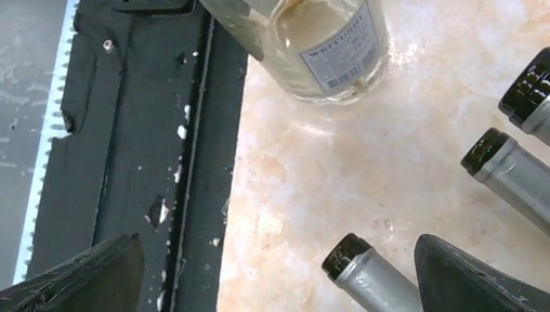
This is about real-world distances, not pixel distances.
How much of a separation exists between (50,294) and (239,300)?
0.240 m

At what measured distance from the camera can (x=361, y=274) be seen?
0.787 feet

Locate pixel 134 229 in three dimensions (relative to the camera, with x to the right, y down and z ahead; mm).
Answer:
(-105, 55, 353)

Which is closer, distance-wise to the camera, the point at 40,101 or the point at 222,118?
the point at 222,118

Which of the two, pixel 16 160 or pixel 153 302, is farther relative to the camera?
pixel 16 160

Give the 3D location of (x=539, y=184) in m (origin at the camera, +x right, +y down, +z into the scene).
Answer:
(0.133, 0.015, 0.230)

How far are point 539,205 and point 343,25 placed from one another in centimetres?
13.6

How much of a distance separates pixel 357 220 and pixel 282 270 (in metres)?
0.062

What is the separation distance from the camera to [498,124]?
30.5 cm

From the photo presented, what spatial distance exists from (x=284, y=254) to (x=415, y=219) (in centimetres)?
9.2

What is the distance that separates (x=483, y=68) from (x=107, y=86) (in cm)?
28.3

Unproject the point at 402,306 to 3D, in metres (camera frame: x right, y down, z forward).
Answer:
(0.065, 0.077, 0.233)

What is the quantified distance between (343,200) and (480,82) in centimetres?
12.2

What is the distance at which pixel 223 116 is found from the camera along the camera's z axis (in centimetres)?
36.2

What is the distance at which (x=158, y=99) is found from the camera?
1.220ft

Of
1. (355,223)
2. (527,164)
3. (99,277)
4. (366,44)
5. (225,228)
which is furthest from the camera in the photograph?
(225,228)

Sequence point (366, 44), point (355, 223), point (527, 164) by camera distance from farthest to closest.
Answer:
point (355, 223), point (366, 44), point (527, 164)

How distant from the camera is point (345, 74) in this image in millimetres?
293

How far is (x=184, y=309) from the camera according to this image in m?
0.334

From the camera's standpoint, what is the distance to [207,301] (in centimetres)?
33.1

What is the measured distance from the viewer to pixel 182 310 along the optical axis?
13.18 inches

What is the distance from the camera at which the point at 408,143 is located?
317mm

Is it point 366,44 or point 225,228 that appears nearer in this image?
point 366,44
